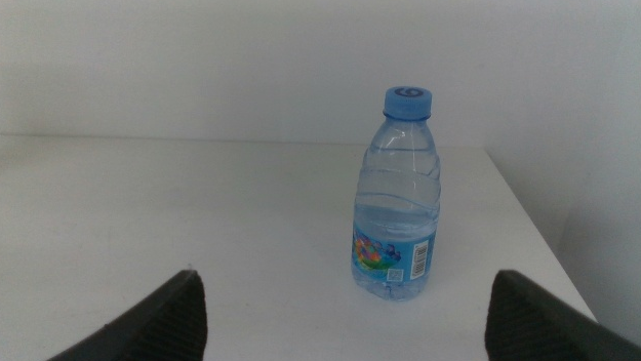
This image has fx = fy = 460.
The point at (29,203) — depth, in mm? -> Around 481 mm.
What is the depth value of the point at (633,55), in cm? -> Around 54.7 cm.
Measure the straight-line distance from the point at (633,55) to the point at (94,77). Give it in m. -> Around 0.669 m.
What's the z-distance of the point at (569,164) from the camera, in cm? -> Around 65.9 cm.
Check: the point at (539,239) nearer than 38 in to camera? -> Yes.
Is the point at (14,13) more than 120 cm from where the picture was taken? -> No.
